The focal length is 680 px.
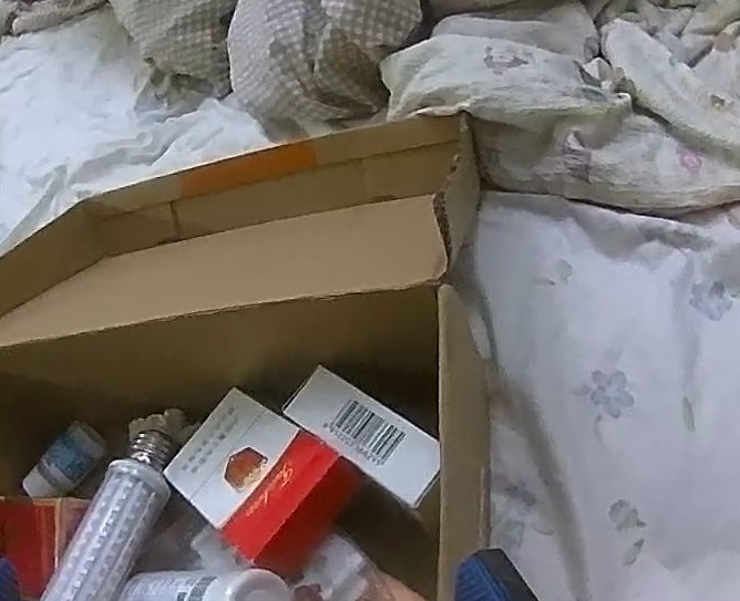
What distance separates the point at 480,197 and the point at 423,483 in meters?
0.194

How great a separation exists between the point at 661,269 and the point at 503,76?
13.5cm

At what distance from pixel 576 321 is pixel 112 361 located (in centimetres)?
23.2

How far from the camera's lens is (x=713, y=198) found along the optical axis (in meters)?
0.334

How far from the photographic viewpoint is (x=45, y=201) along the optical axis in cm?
56.0

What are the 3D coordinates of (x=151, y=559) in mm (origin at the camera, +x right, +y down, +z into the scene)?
(-105, 128, 306)

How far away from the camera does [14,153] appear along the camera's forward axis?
66.5cm

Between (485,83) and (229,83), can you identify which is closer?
(485,83)

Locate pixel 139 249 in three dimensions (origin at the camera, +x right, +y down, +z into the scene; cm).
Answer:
(-16.9, -4.0, 48.2)

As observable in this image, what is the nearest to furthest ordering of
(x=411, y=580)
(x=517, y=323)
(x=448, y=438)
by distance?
1. (x=448, y=438)
2. (x=411, y=580)
3. (x=517, y=323)

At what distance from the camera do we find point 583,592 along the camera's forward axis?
26.5 cm

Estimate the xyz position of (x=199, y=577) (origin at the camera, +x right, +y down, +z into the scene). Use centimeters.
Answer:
(-6.7, 11.3, 25.6)

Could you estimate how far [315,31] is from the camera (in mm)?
457

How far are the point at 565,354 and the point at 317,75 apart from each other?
25.9 cm

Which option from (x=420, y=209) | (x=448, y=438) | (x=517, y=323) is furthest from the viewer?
(x=420, y=209)

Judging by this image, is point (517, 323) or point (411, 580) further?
point (517, 323)

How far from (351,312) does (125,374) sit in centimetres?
13.4

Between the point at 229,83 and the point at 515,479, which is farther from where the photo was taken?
the point at 229,83

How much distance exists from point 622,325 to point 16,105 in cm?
76.8

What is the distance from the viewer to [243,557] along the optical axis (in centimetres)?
28.1

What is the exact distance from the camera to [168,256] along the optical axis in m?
0.423

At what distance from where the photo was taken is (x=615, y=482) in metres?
0.284

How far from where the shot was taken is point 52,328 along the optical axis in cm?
31.7
